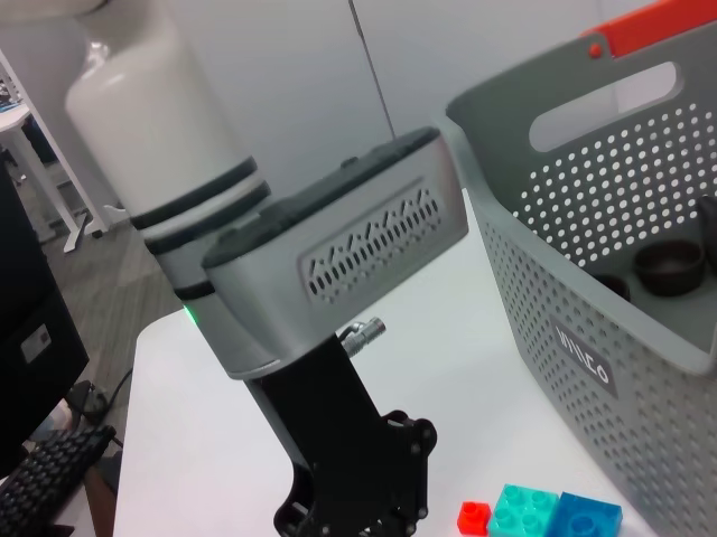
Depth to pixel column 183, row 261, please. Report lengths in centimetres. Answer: Approximately 23.9 cm
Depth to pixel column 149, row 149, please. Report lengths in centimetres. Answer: Approximately 22.7 cm
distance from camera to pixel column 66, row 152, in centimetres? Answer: Approximately 325.5 cm
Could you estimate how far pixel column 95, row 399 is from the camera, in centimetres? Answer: Approximately 189.3 cm
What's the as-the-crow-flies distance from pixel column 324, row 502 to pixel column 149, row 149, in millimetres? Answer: Approximately 153 mm
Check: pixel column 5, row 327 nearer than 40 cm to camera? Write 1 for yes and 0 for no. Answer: 0
